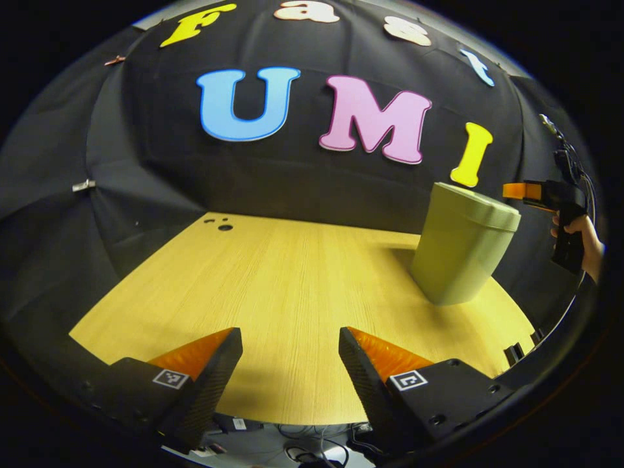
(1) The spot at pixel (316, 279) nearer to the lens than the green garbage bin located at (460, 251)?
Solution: nope
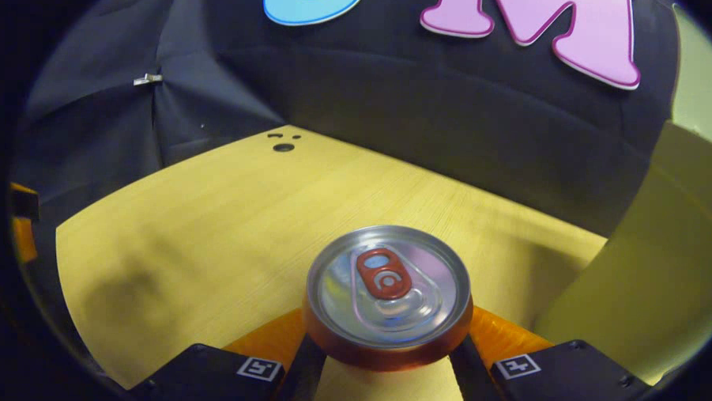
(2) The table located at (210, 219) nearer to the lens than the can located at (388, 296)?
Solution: nope
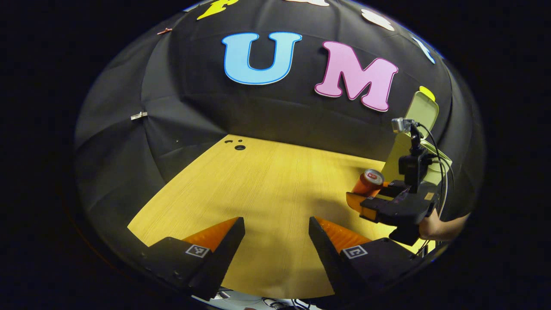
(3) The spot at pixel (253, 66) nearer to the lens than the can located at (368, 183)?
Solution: nope
